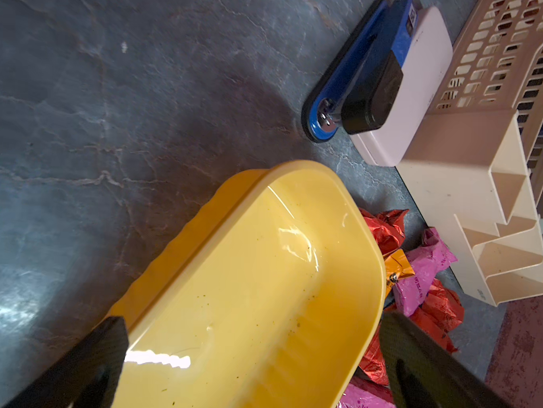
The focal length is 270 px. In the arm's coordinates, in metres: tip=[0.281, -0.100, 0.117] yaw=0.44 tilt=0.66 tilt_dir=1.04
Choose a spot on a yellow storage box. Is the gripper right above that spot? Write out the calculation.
Yellow storage box: at (288, 261)
Spot straight below the gripper: (170, 237)
Gap right in the picture ≈ 0.101 m
Gap up in the picture ≈ -0.037 m
Picture right, in the arm's axes = (cos(yaw), sin(yaw)) = (cos(0.44), sin(0.44)) = (0.905, 0.426)
Picture up, in the arm's axes = (-sin(yaw), cos(yaw)) = (-0.426, 0.905)
Move = gap right × picture right + gap up × picture up = 0.101 × (0.905, 0.426) + (-0.037) × (-0.426, 0.905) = (0.107, 0.010) m
Goal = tip + move = (0.281, -0.100) + (0.107, 0.010) = (0.388, -0.090) m
Distance to move = √(0.107² + 0.010²) = 0.107 m
Lined up (within 0.02 m)? 0.107 ≥ 0.02, so no
